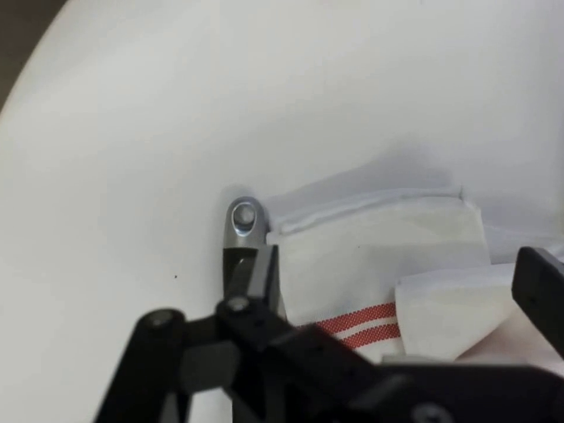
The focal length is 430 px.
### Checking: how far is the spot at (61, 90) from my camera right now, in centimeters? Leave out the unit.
29.2

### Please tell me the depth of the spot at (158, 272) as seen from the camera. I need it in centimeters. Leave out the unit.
32.0

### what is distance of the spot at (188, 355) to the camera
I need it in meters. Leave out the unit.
0.103

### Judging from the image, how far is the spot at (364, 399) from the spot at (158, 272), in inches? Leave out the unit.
10.4

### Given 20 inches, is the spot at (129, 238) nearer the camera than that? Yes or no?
yes

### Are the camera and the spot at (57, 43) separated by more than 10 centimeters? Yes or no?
yes

